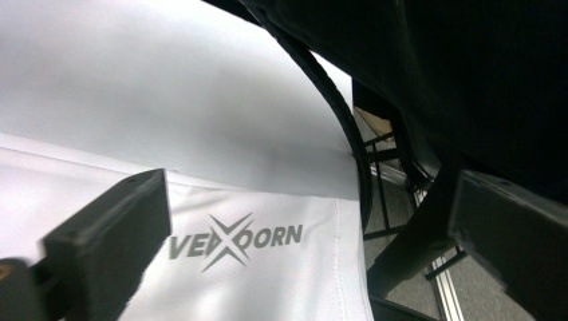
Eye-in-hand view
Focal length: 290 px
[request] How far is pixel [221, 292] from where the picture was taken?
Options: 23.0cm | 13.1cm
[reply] 13.1cm
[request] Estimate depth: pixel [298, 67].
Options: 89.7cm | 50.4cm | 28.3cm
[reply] 28.3cm
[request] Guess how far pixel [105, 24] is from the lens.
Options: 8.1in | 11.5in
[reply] 8.1in
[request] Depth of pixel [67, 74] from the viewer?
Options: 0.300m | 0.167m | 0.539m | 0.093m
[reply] 0.167m
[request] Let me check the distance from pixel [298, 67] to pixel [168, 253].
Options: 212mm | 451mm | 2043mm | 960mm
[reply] 212mm
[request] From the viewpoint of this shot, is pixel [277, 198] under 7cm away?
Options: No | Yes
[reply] No
